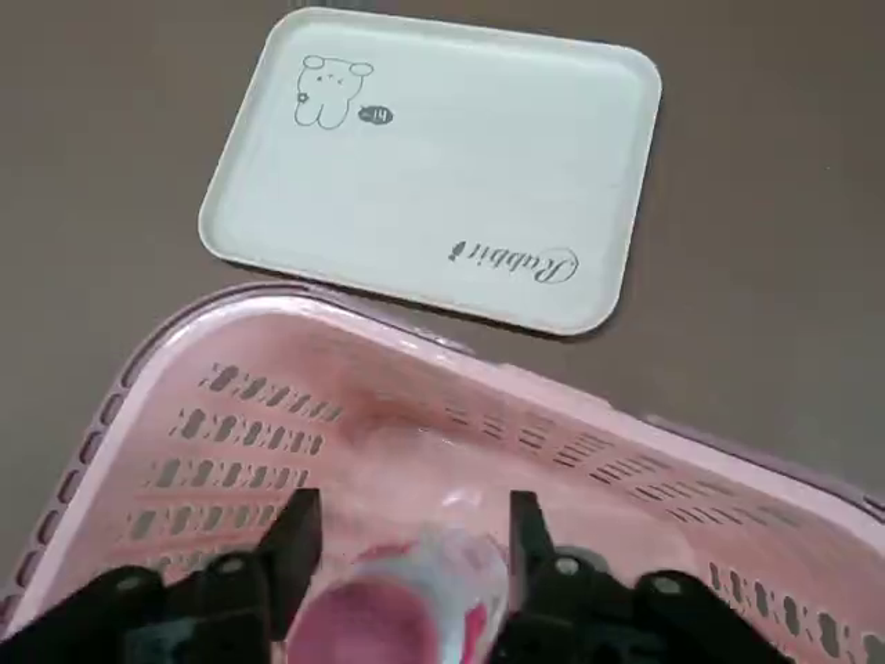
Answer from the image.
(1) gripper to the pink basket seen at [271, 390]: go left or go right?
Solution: To bring the tool in line with the pink basket seen at [271, 390], nudge it left.
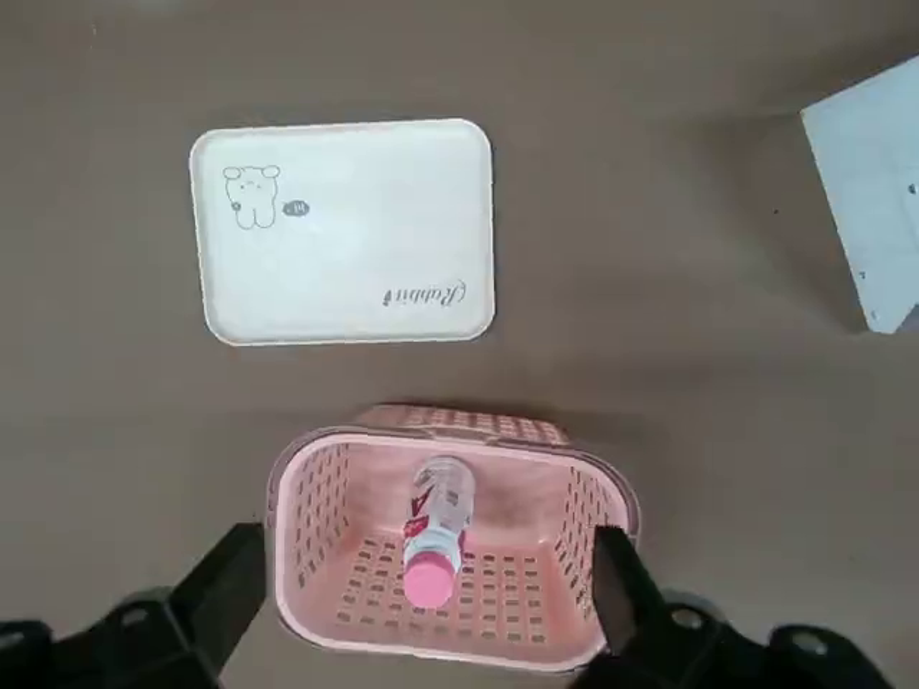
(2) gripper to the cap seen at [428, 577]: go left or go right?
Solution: To bring the tool in line with the cap seen at [428, 577], nudge it left.
